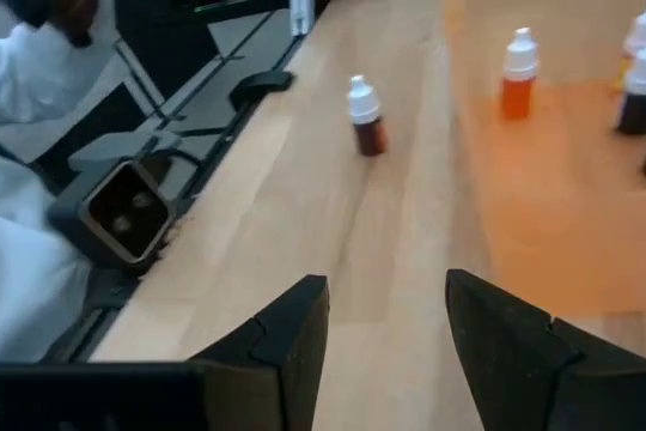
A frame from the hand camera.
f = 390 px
the lone bottle at (366, 116) depth (inches) = 8.8
TCP correction for the lone bottle at (366, 116) (inches) = 0.1 left; 1.3 up
